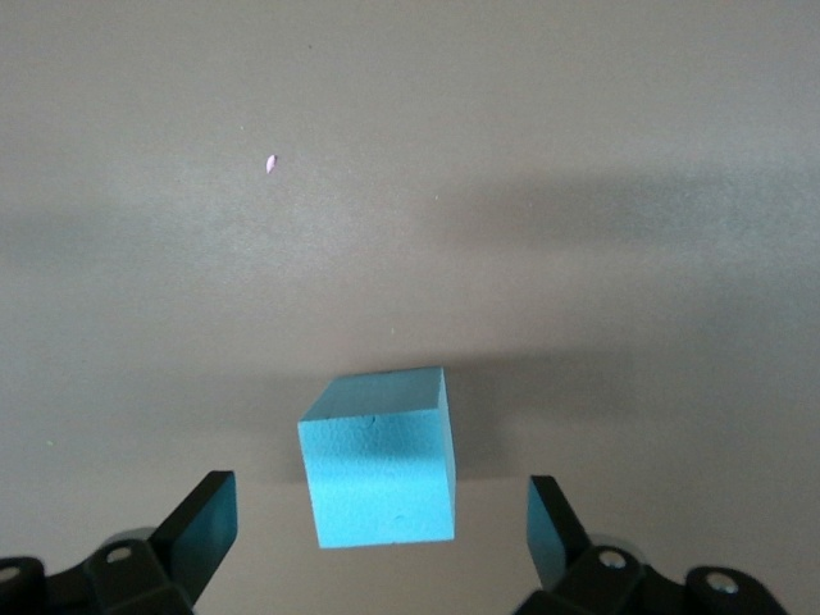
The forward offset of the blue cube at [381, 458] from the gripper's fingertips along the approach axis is 0.04 m.
